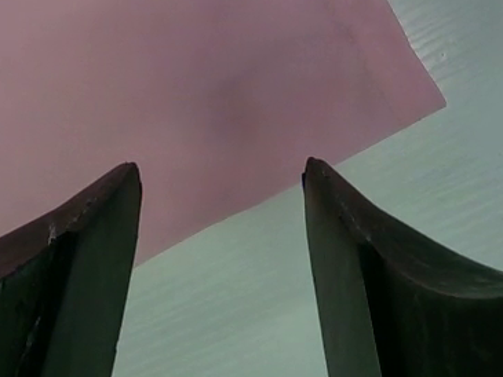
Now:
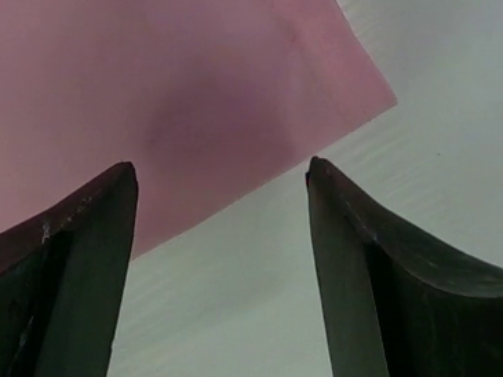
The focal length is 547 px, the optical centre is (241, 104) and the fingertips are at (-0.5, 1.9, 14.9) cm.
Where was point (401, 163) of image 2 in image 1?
[456, 162]
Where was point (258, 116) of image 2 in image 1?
[315, 111]
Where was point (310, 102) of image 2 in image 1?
[365, 100]
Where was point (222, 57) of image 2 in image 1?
[285, 57]
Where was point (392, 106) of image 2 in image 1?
[442, 107]
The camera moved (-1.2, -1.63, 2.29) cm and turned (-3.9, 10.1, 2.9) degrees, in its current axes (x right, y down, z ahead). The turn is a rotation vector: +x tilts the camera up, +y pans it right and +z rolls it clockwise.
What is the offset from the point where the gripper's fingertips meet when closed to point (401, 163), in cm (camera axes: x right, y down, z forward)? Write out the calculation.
Same point in image 1: (456, 162)
Lens distortion: small
With the camera's turn undone = (456, 162) rotated by (3.9, -10.1, -2.9) degrees = (352, 115)
Parallax in x = 352 − 401 = -49 px
Pixels from centre = 352 − 241 = 111 px
Depth = (focal length × move right − pixels from centre × move ahead) / parallax = (547 × (-1.2) − 111 × 2.29) / (-49) = (-656.4 − 254.19) / (-49) = -910.59 / (-49) = 18.6 cm
Right of the camera = (x − centre x) × depth / focal length = (401 − 241) × 18.6 / 547 = 5.4 cm
Down from the camera = (y − centre y) × depth / focal length = (163 − 104) × 18.6 / 547 = 2.0 cm
From the fingertips = (right, down, depth) − fingertips = (5.4, 2.0, 18.6) − (-0.5, 1.9, 14.9) = (5.9, 0.1, 3.7) cm
Is that point where the fingertips would close? no
